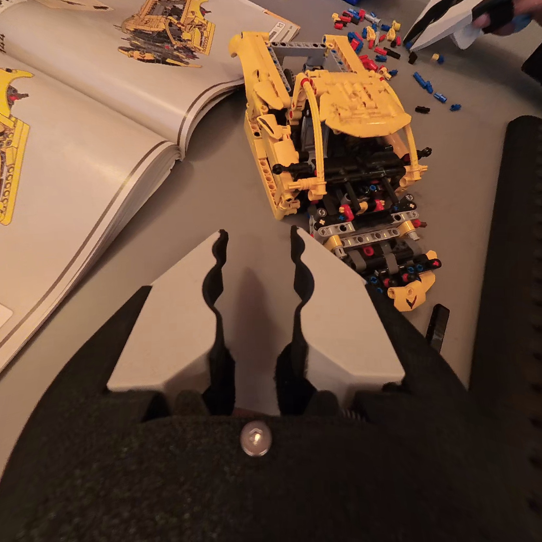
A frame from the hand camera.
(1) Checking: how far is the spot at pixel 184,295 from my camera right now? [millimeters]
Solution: I'd estimate 88 mm.
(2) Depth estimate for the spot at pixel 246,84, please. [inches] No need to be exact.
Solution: That's 8 in.
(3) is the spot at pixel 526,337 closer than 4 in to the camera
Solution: No.
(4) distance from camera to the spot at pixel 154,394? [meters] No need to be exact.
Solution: The spot at pixel 154,394 sits about 0.06 m away.
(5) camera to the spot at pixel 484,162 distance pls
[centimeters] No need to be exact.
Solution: It's about 29 cm away.
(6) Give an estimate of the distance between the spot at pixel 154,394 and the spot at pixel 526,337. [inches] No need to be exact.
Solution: Just about 10 in.
